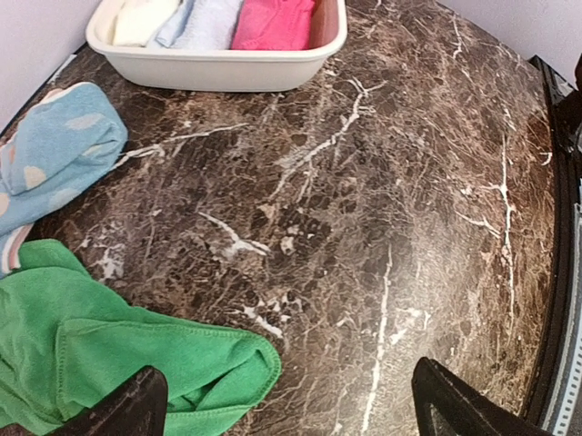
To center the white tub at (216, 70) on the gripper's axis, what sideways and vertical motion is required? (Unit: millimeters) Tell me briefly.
The gripper should go 66 millimeters left and 107 millimeters up.
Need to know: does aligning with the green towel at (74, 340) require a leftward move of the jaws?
Yes.
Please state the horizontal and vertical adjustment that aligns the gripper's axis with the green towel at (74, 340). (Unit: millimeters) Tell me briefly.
Go 157 millimeters left and 69 millimeters down.
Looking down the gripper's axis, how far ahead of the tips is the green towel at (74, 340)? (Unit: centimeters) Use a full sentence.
Measured along the approach axis, the fingertips are short of the green towel at (74, 340) by 6.7 centimeters.
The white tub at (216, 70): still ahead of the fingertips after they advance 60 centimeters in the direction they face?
No.
